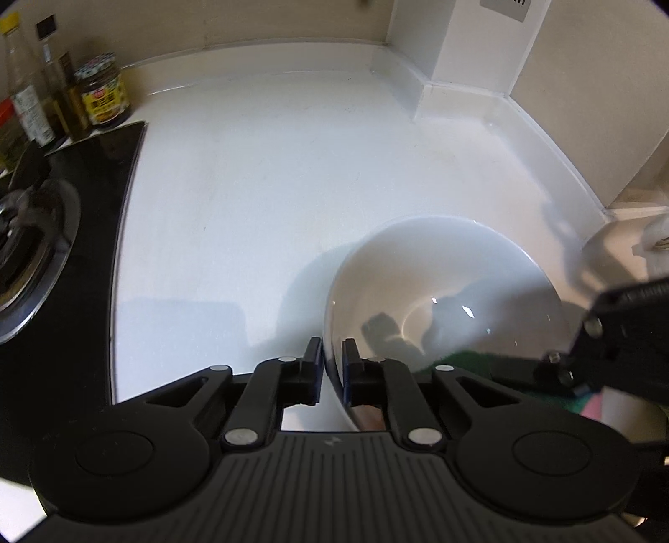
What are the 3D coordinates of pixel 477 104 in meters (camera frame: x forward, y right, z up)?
(0.360, 0.202, 0.254)

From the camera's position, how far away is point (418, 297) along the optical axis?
21.3 cm

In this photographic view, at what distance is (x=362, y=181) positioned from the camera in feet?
0.971

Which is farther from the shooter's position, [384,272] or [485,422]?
[384,272]

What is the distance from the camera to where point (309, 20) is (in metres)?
0.329

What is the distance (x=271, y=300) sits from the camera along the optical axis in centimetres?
22.5

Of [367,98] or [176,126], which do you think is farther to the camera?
[367,98]

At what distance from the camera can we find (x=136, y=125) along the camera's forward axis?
0.298 meters

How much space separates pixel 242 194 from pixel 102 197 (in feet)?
0.517

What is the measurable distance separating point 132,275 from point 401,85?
410 millimetres

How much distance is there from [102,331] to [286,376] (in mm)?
187

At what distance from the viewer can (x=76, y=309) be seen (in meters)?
0.189

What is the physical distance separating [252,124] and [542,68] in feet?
1.308

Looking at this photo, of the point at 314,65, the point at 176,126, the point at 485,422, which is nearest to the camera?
the point at 485,422

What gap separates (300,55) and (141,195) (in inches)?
12.19

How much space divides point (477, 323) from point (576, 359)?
120mm

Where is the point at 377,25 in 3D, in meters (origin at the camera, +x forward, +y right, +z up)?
(0.354, 0.062, 0.395)

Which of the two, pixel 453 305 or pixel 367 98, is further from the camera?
pixel 367 98

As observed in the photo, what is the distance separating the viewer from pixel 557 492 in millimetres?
35

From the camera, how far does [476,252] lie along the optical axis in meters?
0.199

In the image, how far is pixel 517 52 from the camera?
285 millimetres

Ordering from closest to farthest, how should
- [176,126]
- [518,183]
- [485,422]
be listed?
[485,422] → [176,126] → [518,183]

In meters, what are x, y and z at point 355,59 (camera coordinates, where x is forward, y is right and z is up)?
(0.395, 0.028, 0.347)
